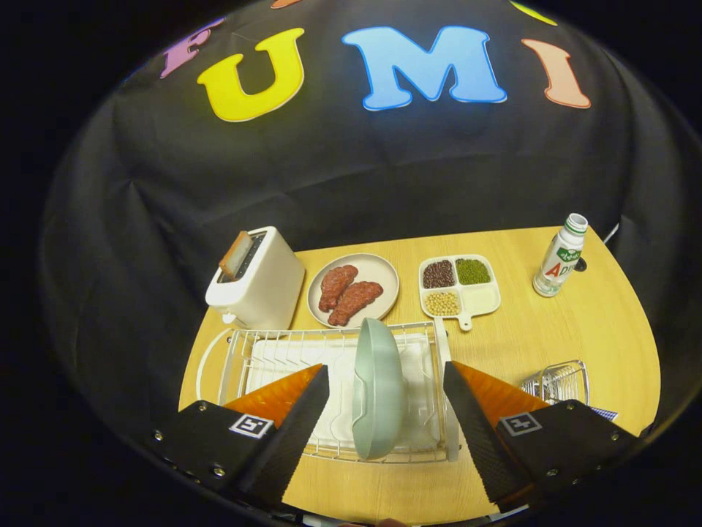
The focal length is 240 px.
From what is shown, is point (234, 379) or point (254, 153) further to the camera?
point (254, 153)

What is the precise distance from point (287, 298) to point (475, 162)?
22.67 inches

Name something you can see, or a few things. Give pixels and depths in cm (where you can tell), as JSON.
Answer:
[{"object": "white bottle", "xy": [561, 255], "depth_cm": 27.6}, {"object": "pale green plate", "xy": [377, 387]}, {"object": "white toaster", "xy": [259, 282], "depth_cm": 42.1}, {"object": "white wire dish rack", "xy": [267, 359]}, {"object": "small wire basket", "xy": [559, 380]}]

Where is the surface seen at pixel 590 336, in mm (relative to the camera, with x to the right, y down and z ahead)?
(434, 153, 252)

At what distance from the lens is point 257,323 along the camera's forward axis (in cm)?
42.0

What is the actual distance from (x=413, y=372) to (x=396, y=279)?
217mm

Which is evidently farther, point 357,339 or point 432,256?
point 432,256

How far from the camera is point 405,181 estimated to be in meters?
0.56

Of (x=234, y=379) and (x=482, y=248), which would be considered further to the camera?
(x=482, y=248)

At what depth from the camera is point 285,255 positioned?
1.726ft

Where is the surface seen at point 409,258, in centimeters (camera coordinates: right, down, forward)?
(13.6, -1.5, 54.6)

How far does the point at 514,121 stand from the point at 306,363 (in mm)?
762

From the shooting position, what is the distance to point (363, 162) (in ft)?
1.75

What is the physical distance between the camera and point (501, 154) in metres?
0.45

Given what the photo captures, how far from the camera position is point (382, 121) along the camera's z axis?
449 mm

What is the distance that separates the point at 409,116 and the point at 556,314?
0.57m

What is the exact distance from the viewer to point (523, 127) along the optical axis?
378 mm

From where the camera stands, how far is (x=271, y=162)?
0.54m
